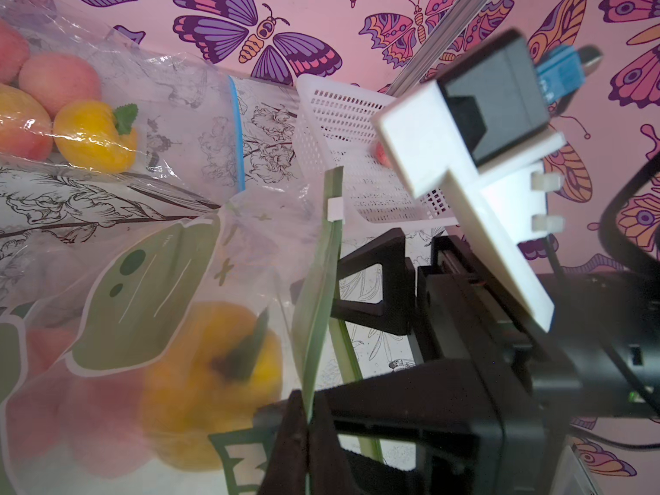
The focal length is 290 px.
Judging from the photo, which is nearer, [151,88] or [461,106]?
[461,106]

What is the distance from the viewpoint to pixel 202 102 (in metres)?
0.442

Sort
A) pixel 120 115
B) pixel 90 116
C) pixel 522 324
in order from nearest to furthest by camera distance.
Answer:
pixel 522 324 < pixel 90 116 < pixel 120 115

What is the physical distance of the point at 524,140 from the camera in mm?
93

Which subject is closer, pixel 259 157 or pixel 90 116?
pixel 90 116

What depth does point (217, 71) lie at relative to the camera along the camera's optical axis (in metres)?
0.487

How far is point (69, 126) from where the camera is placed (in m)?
0.256

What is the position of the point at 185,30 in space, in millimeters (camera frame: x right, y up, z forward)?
(-235, 329, 448)

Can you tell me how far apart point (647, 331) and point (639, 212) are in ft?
1.723

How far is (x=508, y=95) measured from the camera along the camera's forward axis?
0.289 ft

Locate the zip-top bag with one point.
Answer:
(141,276)

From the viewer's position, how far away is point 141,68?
0.403m

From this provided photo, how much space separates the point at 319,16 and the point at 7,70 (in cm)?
46.4

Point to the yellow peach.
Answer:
(213,379)

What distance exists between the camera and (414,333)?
183 millimetres

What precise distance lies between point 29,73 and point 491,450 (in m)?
0.437

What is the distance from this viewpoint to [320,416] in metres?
0.081

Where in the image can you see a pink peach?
(96, 420)

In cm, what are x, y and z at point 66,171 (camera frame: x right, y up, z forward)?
(-28.8, 7.8, 29.3)

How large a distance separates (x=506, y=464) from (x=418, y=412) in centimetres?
2.2
